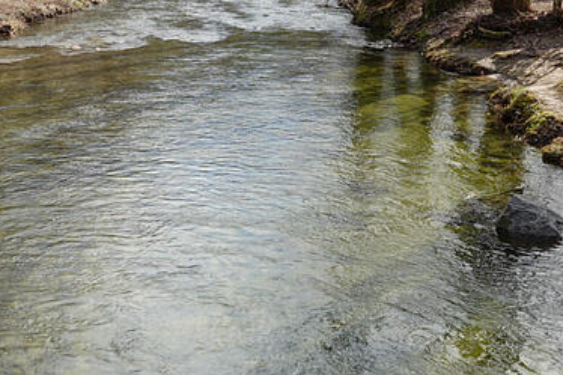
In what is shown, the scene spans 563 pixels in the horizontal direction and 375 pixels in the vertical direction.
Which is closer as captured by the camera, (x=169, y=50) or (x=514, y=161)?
(x=514, y=161)

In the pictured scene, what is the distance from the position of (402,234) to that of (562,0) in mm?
10000

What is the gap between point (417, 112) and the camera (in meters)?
11.9

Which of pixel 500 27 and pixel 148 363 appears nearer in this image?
pixel 148 363

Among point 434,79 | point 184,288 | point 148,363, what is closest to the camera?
point 148,363

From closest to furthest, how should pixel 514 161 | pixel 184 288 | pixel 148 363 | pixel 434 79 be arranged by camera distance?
pixel 148 363, pixel 184 288, pixel 514 161, pixel 434 79

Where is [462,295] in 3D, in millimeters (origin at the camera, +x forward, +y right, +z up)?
(6297, 1364, -803)

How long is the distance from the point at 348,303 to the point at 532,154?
186 inches

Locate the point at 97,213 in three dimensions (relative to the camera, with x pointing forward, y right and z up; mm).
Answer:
(7502, -1839, -255)

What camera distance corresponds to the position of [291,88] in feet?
43.8

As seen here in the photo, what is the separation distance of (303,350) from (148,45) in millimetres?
12949

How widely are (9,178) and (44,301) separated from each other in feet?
9.85

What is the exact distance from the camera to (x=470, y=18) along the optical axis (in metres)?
17.2

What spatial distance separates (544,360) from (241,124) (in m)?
6.24

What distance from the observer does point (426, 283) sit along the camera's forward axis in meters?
6.45

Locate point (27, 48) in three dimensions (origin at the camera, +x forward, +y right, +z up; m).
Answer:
(16.40, -5.72, 3.10)

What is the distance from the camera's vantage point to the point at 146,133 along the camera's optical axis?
33.7 feet

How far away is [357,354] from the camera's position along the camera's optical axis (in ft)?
17.8

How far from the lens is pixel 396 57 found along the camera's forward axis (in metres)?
16.4

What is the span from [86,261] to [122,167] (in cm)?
252

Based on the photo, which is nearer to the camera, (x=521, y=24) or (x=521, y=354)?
(x=521, y=354)

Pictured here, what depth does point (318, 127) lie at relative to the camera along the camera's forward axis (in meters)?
11.0

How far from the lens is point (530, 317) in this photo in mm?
6061
